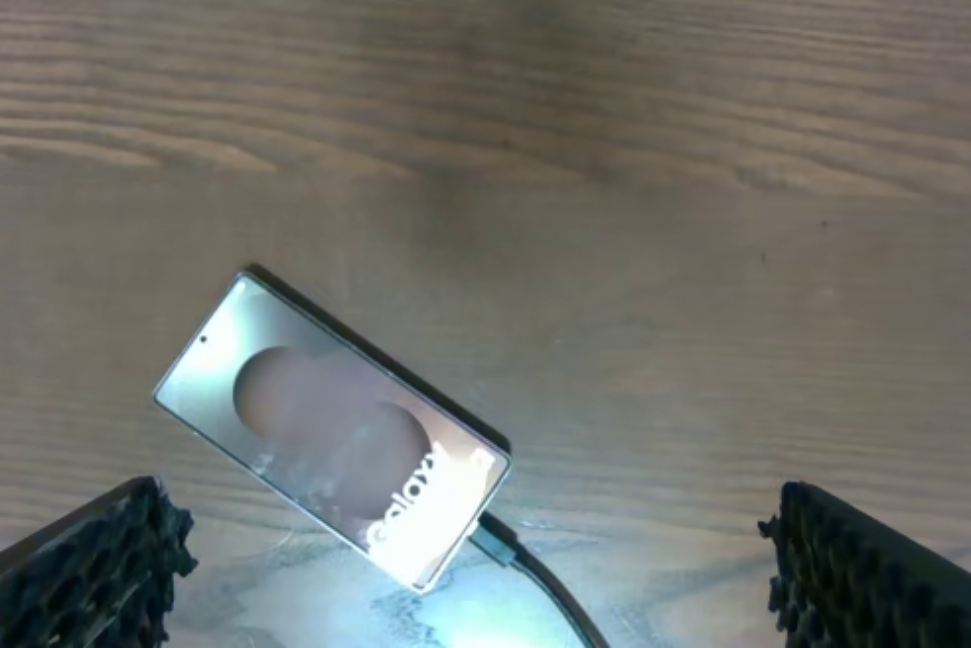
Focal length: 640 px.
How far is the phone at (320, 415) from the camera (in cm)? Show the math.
Real size ≈ 16.3 cm
Edge pixels: (200, 328), (474, 526)
Apparent size = √((474 − 200)² + (526 − 328)²) = 338 px
Distance from the camera = focal length × real size ÷ apparent size = 640 × 16.3 ÷ 338 = 30.9 cm
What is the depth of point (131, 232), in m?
0.325
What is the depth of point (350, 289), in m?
0.326
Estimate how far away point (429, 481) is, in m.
0.307
